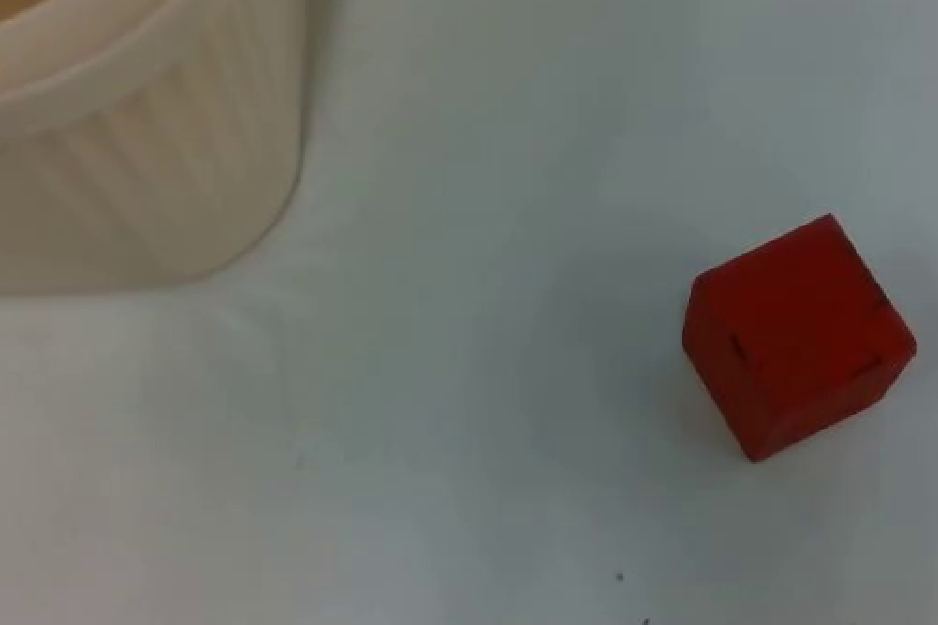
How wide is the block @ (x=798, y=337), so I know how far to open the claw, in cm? 6.7
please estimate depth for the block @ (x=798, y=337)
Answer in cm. 33.7
